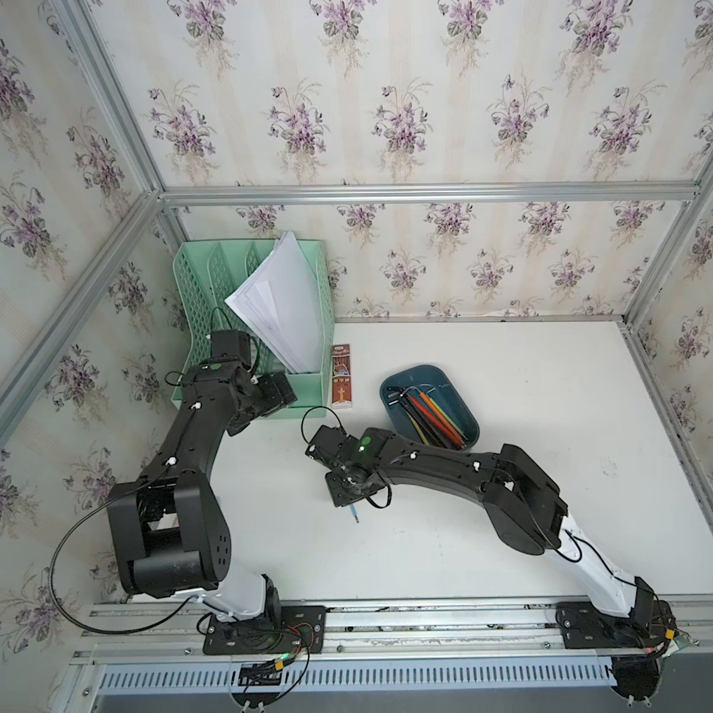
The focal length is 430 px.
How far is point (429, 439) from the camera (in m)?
0.98
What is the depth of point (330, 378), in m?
1.09
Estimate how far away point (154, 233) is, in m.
0.97
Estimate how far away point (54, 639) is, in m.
0.69
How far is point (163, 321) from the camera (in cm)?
102.1
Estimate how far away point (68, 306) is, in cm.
70.5
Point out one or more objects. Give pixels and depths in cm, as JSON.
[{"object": "aluminium front rail frame", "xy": [372, 634], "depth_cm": 75.5}]
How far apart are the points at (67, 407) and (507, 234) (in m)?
0.98
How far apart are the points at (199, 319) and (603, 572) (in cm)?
101.8
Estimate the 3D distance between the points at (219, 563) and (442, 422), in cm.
61.1
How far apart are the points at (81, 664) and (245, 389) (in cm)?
55.4
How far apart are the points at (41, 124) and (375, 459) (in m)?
0.74
